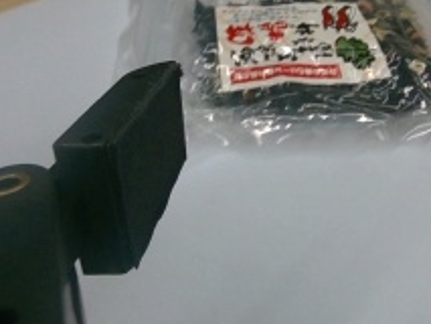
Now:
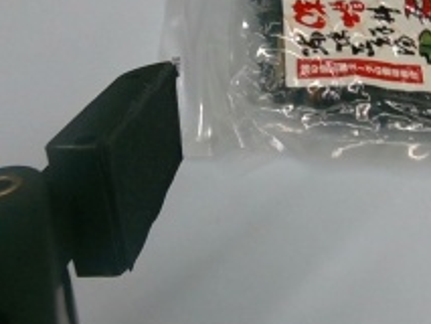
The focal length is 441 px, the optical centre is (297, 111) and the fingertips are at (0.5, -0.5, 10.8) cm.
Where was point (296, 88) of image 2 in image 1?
[231, 91]
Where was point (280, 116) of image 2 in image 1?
[218, 115]
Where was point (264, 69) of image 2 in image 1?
[202, 81]
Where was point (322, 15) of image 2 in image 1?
[251, 34]
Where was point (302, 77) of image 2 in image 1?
[235, 83]
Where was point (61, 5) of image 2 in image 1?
[27, 51]
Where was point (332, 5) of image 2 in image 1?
[260, 26]
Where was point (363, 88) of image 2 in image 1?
[288, 85]
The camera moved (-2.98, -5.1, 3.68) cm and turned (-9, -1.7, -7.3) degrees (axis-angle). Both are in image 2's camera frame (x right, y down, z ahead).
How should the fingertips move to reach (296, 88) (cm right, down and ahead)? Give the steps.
In image 1: (231, 91)
Lens distortion: small
Corrected for the turn = (231, 91) rotated by (9, 1.7, 7.3) degrees = (251, 13)
Parallax in y = 13 − 88 = -75 px
Pixels from centre = 13 − 111 = -98 px
Depth = (focal length × move down − pixels from centre × move ahead) ÷ parallax = (441 × (-5.1) − (-98) × 3.68) ÷ (-75) = (-2249.1 − (-360.64)) ÷ (-75) = -1888.46 ÷ (-75) = 25.2 cm
Right of the camera = (x − centre x) × depth ÷ focal length = (296 − 297) × 25.2 ÷ 441 = -0.1 cm
Down from the camera = (y − centre y) × depth ÷ focal length = (88 − 111) × 25.2 ÷ 441 = -1.3 cm
From the fingertips = (right, down, depth) − fingertips = (-0.1, -1.3, 25.2) − (0.5, -0.5, 10.8) = (-0.6, -0.8, 14.4) cm
Would the fingertips close on that exact spot? no
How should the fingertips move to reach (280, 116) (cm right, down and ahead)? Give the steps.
In image 1: (218, 115)
Lens distortion: small
Corrected for the turn = (218, 115) rotated by (9, 1.7, 7.3) degrees = (235, 36)
Parallax in y = 36 − 116 = -80 px
Pixels from centre = 36 − 111 = -75 px
Depth = (focal length × move down − pixels from centre × move ahead) ÷ parallax = (441 × (-5.1) − (-75) × 3.68) ÷ (-80) = (-2249.1 − (-276)) ÷ (-80) = -1973.1 ÷ (-80) = 24.7 cm
Right of the camera = (x − centre x) × depth ÷ focal length = (280 − 297) × 24.7 ÷ 441 = -1.0 cm
Down from the camera = (y − centre y) × depth ÷ focal length = (116 − 111) × 24.7 ÷ 441 = 0.3 cm
From the fingertips = (right, down, depth) − fingertips = (-1.0, 0.3, 24.7) − (0.5, -0.5, 10.8) = (-1.5, 0.8, 13.9) cm
Would the fingertips close on that exact spot? no
